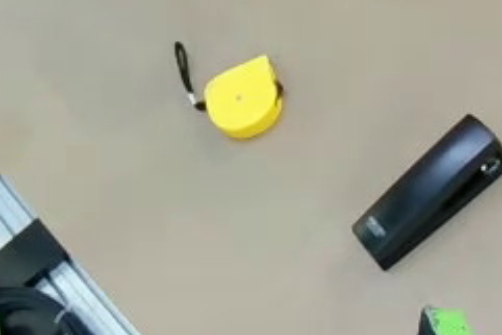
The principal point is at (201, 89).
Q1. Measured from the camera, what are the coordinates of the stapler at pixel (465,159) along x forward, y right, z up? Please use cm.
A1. (46.7, 17.1, -4.4)

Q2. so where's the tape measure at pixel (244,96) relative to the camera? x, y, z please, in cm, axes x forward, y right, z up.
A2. (59.3, 3.4, -0.4)

